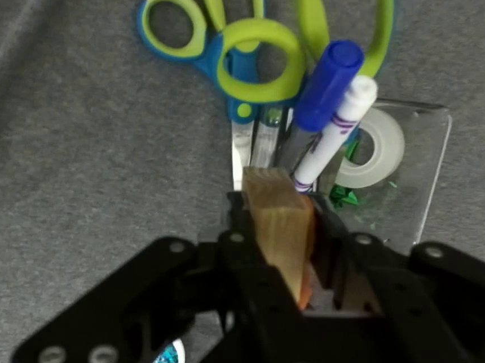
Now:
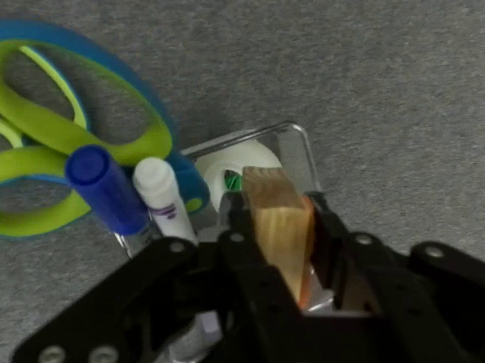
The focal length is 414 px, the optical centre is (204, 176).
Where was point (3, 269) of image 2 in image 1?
[132, 130]
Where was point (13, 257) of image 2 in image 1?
[144, 124]
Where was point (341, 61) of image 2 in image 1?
[473, 87]
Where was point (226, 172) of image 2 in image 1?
[358, 132]
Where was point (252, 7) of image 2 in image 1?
[428, 7]
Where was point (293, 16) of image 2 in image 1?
[455, 31]
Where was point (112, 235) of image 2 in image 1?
[227, 144]
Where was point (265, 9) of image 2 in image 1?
[437, 14]
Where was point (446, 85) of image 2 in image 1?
out of view
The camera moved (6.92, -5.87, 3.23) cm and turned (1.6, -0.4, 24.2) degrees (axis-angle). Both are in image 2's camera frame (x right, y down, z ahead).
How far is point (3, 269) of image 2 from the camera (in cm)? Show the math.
In image 1: (132, 130)
Lens distortion: small
Corrected for the turn = (132, 130) rotated by (-1.6, 0.4, -24.2) degrees = (125, 174)
Parallax in x = 125 − 3 = 122 px
Pixels from centre = 125 − 204 = -79 px
Depth = (focal length × move right − pixels from centre × move ahead) ÷ parallax = (414 × 6.92 − (-79) × 3.23) ÷ 122 = (2864.88 − (-255.17)) ÷ 122 = 3120.05 ÷ 122 = 25.6 cm
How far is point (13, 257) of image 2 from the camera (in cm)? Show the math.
In image 1: (144, 124)
Lens distortion: small
Corrected for the turn = (144, 124) rotated by (-1.6, 0.4, -24.2) degrees = (133, 164)
Parallax in x = 133 − 13 = 120 px
Pixels from centre = 133 − 204 = -71 px
Depth = (focal length × move right − pixels from centre × move ahead) ÷ parallax = (414 × 6.92 − (-71) × 3.23) ÷ 120 = (2864.88 − (-229.33)) ÷ 120 = 3094.21 ÷ 120 = 25.8 cm
